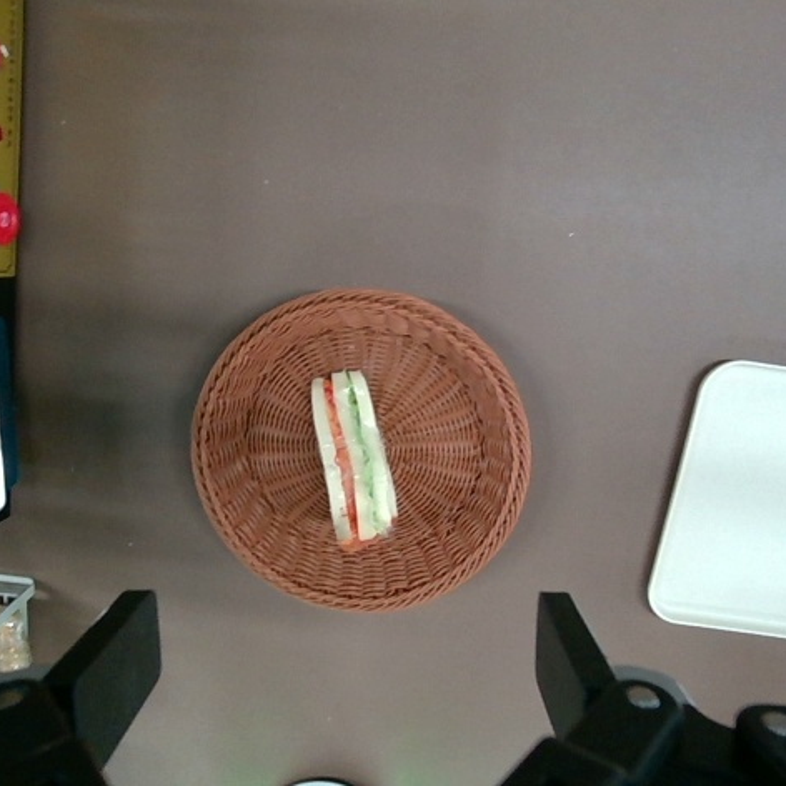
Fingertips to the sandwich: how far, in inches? 14.2 inches
